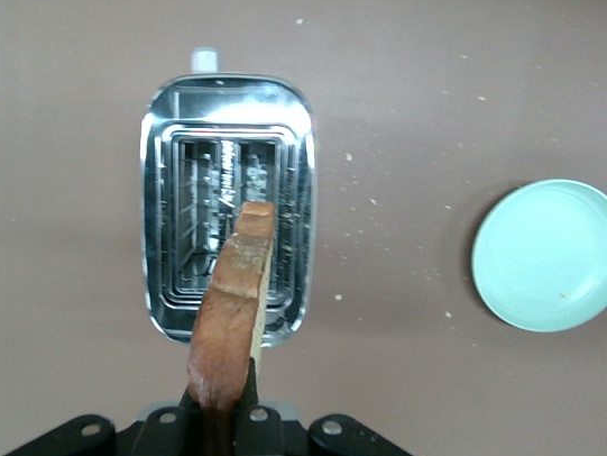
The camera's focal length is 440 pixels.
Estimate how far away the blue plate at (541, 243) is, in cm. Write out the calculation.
Real size ≈ 19.6 cm
Edge pixels: (539, 182), (539, 330)
Size in the image = 330 - 182 = 148 px
Distance from the camera = focal length × real size / size in the image = 440 × 19.6 / 148 = 58.3 cm
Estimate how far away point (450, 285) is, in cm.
57.7
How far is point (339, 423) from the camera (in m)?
0.110
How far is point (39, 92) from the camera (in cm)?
54.7
